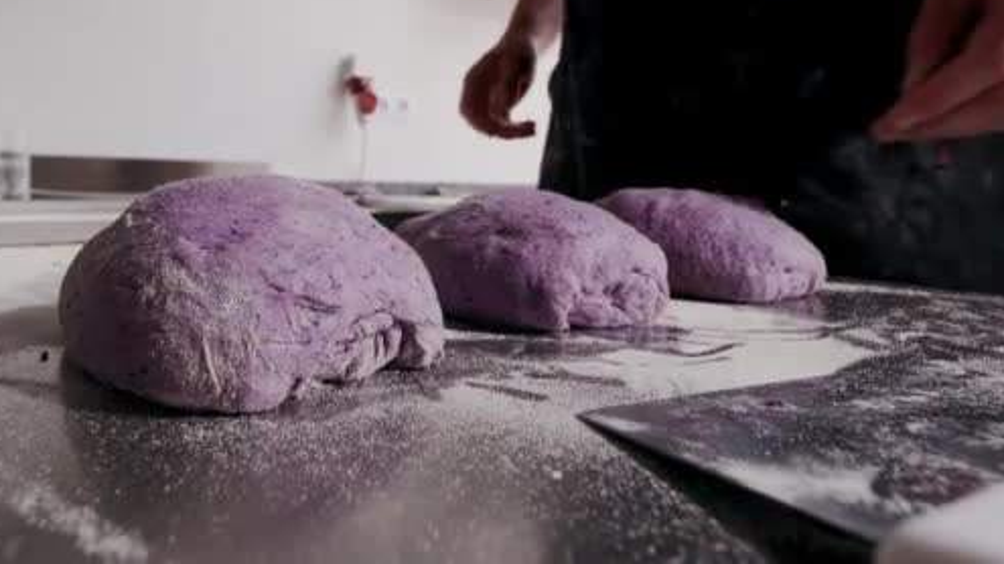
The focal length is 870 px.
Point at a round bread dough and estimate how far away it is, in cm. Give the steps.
Pixel: (246, 295)
Edges: (59, 299), (433, 291)
Size in pixels = √((433 − 59)² + (299 − 291)²) = 374 px
Actual size ≈ 23.0 cm
Distance = focal length × actual size ÷ size in pixels = 870 × 23.0 ÷ 374 = 53.5 cm
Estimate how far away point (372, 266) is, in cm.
56.6
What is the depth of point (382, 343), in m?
0.566
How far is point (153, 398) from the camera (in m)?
0.503
